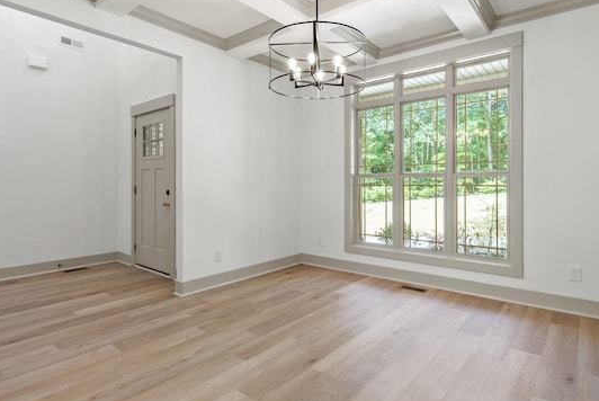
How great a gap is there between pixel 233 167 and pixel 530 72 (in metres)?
3.33

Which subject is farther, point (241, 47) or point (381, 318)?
point (241, 47)

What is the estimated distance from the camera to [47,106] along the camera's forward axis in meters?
4.83

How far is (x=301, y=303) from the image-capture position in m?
3.59

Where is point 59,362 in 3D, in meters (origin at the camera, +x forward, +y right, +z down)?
(2.46, -1.61, 1.08)

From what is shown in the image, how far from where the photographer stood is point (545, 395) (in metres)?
2.04

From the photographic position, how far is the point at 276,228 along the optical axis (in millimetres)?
5034

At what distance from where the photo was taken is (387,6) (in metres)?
3.09

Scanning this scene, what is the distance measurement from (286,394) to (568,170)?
3.11 m

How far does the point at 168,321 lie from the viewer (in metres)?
3.15

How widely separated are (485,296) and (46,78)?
6025 mm

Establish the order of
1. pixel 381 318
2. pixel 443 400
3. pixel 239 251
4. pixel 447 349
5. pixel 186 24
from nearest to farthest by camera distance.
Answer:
pixel 443 400, pixel 447 349, pixel 381 318, pixel 186 24, pixel 239 251

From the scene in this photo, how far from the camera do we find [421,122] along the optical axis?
4286mm

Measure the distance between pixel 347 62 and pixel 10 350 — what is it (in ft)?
14.5

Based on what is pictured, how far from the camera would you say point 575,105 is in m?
3.19

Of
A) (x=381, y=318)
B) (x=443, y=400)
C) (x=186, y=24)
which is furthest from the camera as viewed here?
(x=186, y=24)

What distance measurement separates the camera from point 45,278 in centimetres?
453

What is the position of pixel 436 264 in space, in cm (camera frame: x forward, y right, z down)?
(408, 155, 72)

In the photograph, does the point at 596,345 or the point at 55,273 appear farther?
the point at 55,273

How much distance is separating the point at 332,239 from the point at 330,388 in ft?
9.75

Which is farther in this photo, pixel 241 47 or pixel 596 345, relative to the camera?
pixel 241 47

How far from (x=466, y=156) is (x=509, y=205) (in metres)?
0.69

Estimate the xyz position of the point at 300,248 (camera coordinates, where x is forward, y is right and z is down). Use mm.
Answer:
(5413, 10, 712)
